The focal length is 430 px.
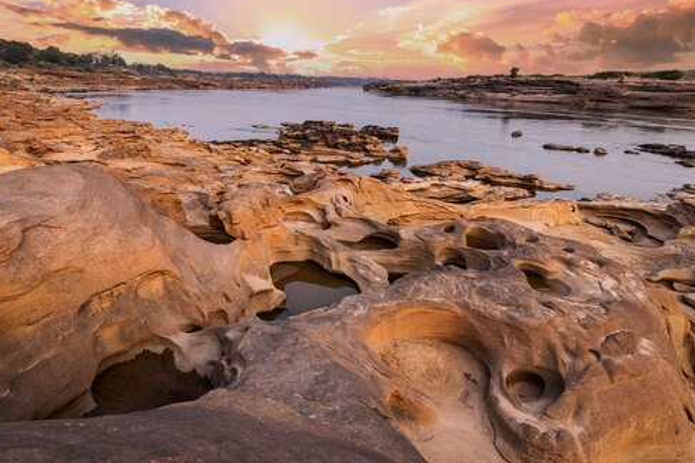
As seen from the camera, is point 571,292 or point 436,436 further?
point 571,292

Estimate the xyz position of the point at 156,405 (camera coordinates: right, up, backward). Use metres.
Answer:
(-3.28, -2.98, -7.36)

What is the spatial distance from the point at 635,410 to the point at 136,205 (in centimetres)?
973

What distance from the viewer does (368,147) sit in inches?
1540

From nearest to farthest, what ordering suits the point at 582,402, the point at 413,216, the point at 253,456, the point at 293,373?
the point at 253,456 < the point at 293,373 < the point at 582,402 < the point at 413,216

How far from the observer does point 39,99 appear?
168 feet

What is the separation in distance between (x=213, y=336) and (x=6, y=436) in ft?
18.6

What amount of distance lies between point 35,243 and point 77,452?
4.82 meters

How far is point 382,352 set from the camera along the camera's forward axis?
875 cm

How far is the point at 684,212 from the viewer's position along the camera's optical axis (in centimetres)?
1775

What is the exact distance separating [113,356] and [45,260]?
8.50 feet

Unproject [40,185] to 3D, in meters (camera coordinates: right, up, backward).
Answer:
(-5.16, 0.78, -7.25)

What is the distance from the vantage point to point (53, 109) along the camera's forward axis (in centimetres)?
3971

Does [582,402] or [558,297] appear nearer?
[582,402]

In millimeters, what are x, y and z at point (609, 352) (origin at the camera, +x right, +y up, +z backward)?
(4412, -2036, -7284)

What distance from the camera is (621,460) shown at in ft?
22.2

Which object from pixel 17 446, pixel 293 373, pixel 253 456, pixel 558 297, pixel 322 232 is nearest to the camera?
pixel 17 446

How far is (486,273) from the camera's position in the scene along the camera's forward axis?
10.0 m

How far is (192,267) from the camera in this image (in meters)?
10.0

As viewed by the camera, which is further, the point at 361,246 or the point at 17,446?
the point at 361,246

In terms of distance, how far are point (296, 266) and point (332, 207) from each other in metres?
2.84

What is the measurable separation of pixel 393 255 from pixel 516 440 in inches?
321

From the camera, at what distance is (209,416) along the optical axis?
12.6 feet
